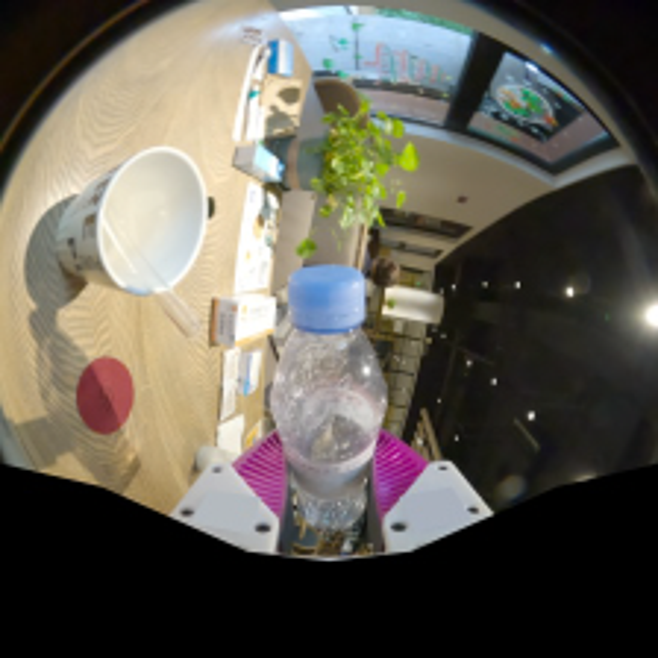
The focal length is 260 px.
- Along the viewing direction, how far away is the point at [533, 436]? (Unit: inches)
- 71.3 in
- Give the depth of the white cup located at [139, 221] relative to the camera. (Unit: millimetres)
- 132 mm
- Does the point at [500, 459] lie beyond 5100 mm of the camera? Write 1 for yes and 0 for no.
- 0
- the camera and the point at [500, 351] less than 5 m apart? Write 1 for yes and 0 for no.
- 1
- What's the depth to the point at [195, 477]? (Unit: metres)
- 0.370 m
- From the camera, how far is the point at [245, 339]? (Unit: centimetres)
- 42.0 cm
